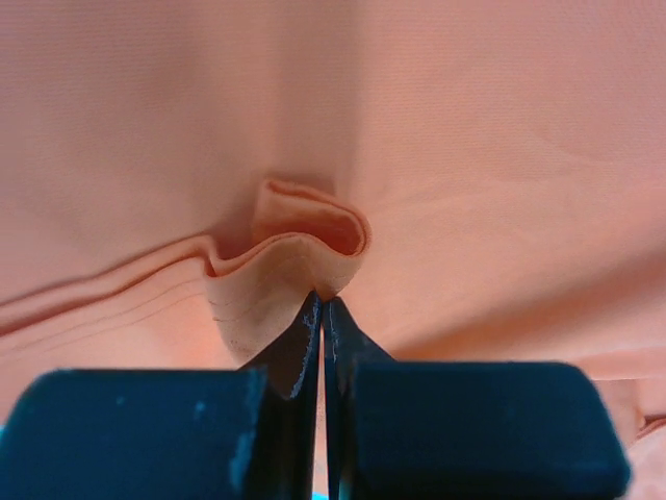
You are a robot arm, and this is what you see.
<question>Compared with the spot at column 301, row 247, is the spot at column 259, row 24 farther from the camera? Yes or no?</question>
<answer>no</answer>
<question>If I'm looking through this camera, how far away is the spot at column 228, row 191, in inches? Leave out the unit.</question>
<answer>5.4</answer>
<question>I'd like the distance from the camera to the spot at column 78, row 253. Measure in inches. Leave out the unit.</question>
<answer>5.7</answer>
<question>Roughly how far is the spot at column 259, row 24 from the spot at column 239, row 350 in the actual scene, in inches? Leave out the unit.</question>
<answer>4.7</answer>
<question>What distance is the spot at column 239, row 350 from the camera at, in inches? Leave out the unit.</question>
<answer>6.7</answer>
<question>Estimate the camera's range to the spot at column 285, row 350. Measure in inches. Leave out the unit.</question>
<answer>3.7</answer>
